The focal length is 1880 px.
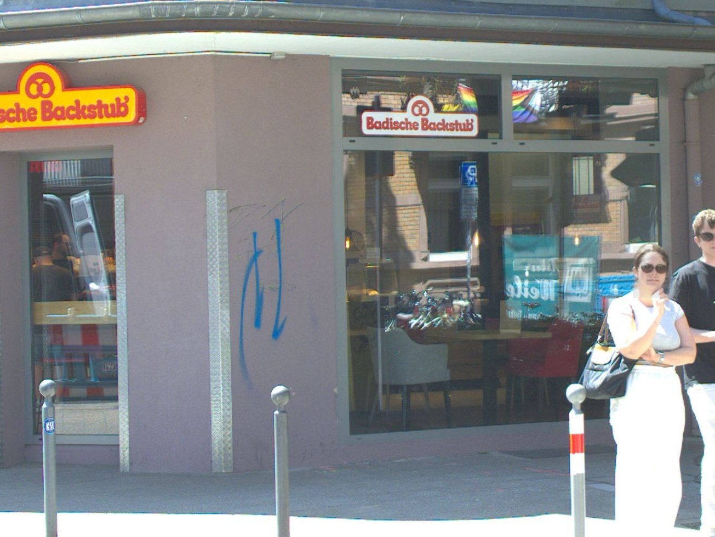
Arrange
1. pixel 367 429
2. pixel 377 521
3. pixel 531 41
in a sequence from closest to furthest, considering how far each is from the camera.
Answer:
pixel 377 521 → pixel 531 41 → pixel 367 429

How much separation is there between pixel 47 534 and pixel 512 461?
4.06 meters

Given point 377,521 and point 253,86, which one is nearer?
point 377,521

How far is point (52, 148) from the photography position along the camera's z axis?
14.0m

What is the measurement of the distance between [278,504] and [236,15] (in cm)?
318

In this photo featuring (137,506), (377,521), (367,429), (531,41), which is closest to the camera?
(377,521)

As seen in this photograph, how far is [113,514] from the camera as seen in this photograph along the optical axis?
11917 mm

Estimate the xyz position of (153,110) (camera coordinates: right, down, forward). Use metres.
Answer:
(-1.48, -1.13, 13.56)

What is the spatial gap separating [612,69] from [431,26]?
1.46m

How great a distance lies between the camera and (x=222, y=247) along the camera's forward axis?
44.6ft

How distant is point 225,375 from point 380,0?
3051 mm

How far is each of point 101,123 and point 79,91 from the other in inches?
11.2

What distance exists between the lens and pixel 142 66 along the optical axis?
13.7 metres

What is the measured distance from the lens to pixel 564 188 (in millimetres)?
25221

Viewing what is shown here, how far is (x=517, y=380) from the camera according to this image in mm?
18262

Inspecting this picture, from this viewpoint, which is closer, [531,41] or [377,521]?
[377,521]

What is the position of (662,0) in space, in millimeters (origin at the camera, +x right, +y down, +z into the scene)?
(2452, -2134, 15124)

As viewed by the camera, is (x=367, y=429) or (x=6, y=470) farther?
(x=367, y=429)

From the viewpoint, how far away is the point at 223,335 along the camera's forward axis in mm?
13593

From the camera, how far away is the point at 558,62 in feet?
45.8

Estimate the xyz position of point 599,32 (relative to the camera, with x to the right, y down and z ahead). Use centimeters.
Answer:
(193, -187, 1503)

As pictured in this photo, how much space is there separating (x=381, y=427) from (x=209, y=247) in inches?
86.4

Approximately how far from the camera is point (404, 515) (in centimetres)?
1157
